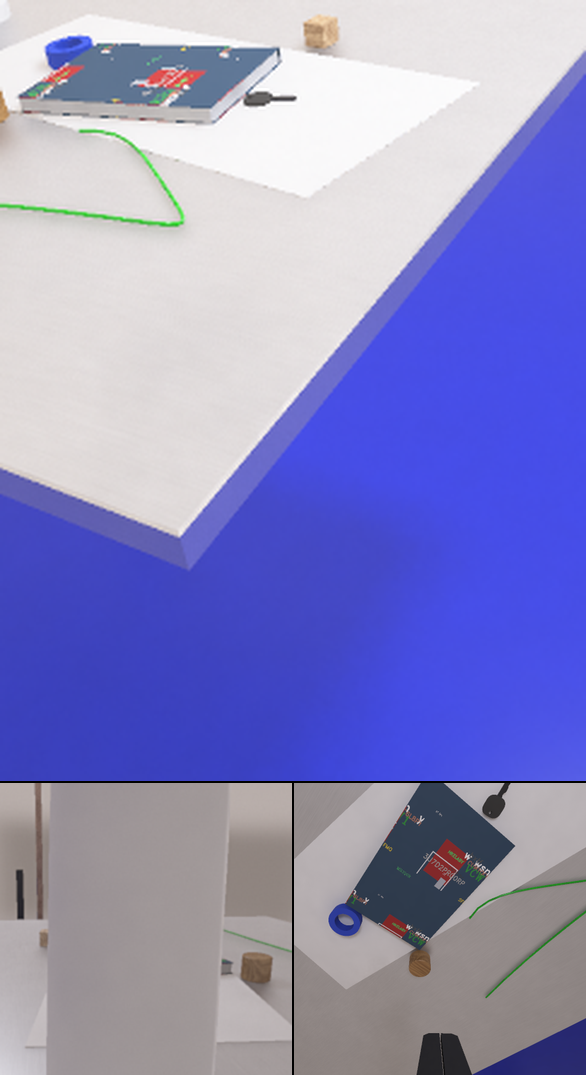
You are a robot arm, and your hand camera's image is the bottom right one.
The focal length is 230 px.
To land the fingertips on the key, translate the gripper 9.0 cm to the right, 10.1 cm up and 27.3 cm forward.
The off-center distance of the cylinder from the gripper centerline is 0.4 cm to the left.
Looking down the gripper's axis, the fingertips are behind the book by 26.3 cm.
